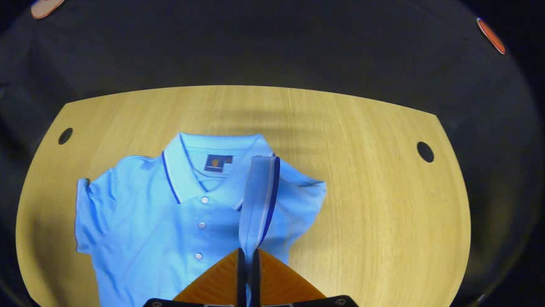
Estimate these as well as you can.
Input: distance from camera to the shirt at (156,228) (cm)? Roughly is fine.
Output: The depth is 22cm.
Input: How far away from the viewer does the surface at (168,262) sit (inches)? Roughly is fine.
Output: Around 8in.
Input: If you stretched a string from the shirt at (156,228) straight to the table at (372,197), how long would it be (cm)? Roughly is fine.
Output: About 33cm apart.
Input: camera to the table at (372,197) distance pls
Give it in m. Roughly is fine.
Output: The table at (372,197) sits about 0.29m away.
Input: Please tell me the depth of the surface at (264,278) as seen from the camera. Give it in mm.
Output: I'd say 92mm.
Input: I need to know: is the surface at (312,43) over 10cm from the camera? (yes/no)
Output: Yes.
